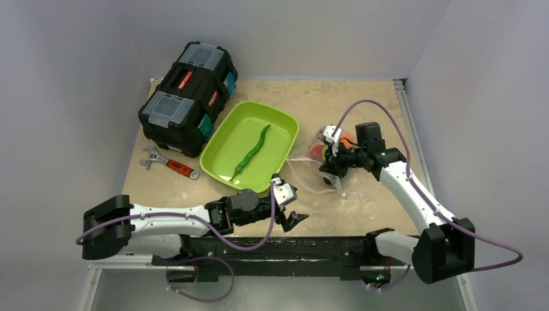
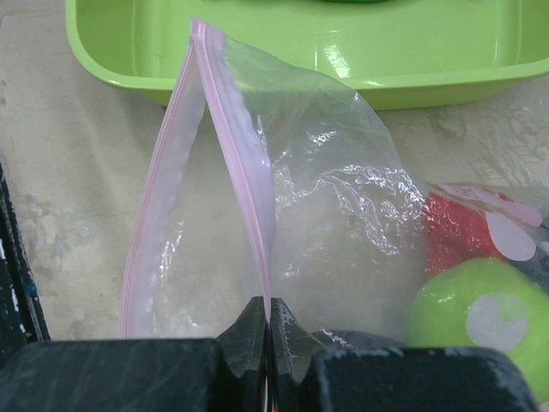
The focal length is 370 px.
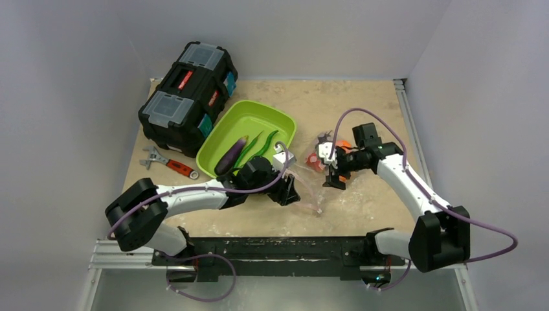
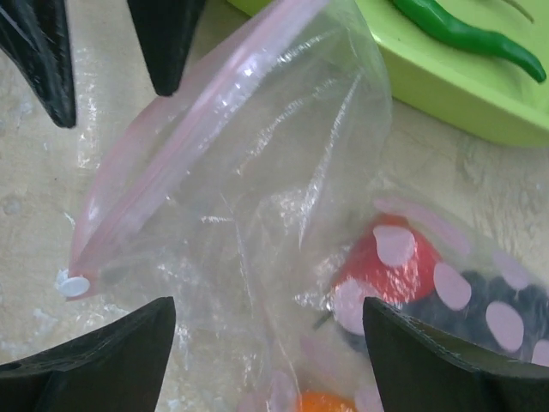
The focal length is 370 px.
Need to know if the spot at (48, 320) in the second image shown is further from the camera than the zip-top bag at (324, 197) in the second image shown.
yes
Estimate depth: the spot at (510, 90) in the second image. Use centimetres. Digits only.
29.7
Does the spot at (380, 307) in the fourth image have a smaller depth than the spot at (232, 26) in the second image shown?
yes
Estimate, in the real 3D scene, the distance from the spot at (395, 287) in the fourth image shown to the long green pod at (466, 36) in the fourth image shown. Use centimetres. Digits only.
22.0
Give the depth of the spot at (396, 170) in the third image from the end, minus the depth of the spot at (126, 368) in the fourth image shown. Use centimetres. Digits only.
11.8
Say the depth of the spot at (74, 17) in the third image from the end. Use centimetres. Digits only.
25.6
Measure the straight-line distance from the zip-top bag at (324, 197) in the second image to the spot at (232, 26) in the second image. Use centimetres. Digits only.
20.3
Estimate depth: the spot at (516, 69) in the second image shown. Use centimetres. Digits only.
21.7
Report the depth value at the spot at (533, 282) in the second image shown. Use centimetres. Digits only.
17.0
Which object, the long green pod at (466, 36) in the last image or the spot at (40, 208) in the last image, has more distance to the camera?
long green pod at (466, 36) in the last image
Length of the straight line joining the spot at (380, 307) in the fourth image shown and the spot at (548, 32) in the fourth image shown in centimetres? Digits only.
33.0
